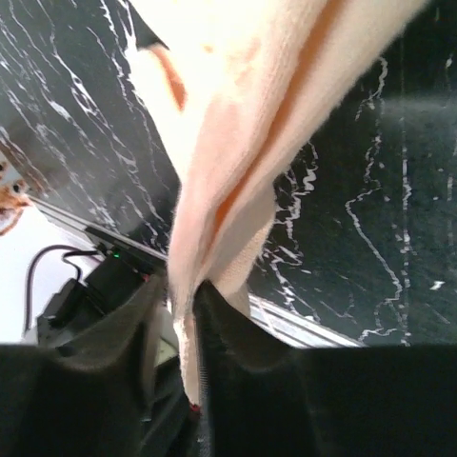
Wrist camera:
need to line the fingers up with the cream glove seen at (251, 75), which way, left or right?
Right!

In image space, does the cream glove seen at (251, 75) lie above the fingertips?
Yes.

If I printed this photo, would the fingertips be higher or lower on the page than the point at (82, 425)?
The fingertips are higher in the photo.

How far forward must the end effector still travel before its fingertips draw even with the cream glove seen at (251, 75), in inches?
Something like 1.3 in.

